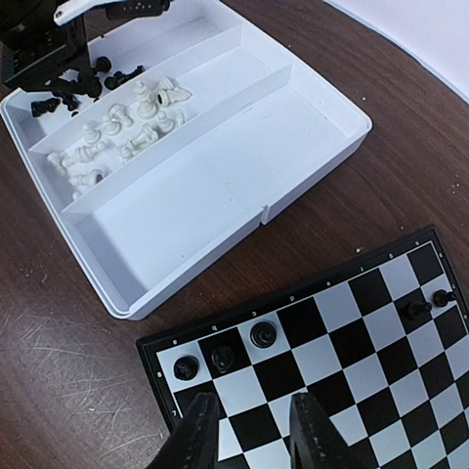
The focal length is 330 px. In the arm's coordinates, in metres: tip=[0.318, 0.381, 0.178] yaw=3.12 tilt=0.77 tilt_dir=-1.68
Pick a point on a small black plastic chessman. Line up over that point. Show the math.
Small black plastic chessman: pixel (262, 332)
Where the gripper would land: (239, 374)
Error right in the image ≈ 0.016 m
Error up in the image ≈ 0.031 m
Image right, in the arm's axes = (cos(yaw), sin(yaw)) = (cos(3.12), sin(3.12)) = (-1.000, 0.022)
Image up, in the arm's axes = (-sin(yaw), cos(yaw)) = (-0.022, -1.000)
Move = error right * image right + error up * image up = 0.016 * (-1.000, 0.022) + 0.031 * (-0.022, -1.000) = (-0.017, -0.031) m
Goal = tip + move = (0.318, 0.381) + (-0.017, -0.031) = (0.301, 0.350) m
Distance to move = sqrt((-0.017)^2 + (-0.031)^2) = 0.035 m
Lined up before moving (within 0.02 m)? 0.035 >= 0.02, so no
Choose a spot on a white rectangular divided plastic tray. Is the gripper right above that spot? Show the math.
White rectangular divided plastic tray: pixel (269, 127)
Where the gripper would land: (239, 374)
Error right in the image ≈ 0.030 m
Error up in the image ≈ 0.222 m
Image right, in the arm's axes = (cos(yaw), sin(yaw)) = (cos(3.12), sin(3.12)) = (-1.000, 0.022)
Image up, in the arm's axes = (-sin(yaw), cos(yaw)) = (-0.022, -1.000)
Move = error right * image right + error up * image up = 0.030 * (-1.000, 0.022) + 0.222 * (-0.022, -1.000) = (-0.035, -0.221) m
Goal = tip + move = (0.318, 0.381) + (-0.035, -0.221) = (0.283, 0.160) m
Distance to move = sqrt((-0.035)^2 + (-0.221)^2) = 0.224 m
Lined up (within 0.02 m)? 0.224 >= 0.02, so no
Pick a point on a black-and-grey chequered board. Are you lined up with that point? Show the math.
Black-and-grey chequered board: pixel (402, 385)
Where the gripper would land: (239, 374)
Error right in the image ≈ 0.132 m
Error up in the image ≈ -0.021 m
Image right, in the arm's axes = (cos(yaw), sin(yaw)) = (cos(3.12), sin(3.12)) = (-1.000, 0.022)
Image up, in the arm's axes = (-sin(yaw), cos(yaw)) = (-0.022, -1.000)
Move = error right * image right + error up * image up = 0.132 * (-1.000, 0.022) + (-0.021) * (-0.022, -1.000) = (-0.132, 0.024) m
Goal = tip + move = (0.318, 0.381) + (-0.132, 0.024) = (0.186, 0.405) m
Distance to move = sqrt((-0.132)^2 + 0.024^2) = 0.134 m
Lined up (within 0.02 m)? 0.134 >= 0.02, so no
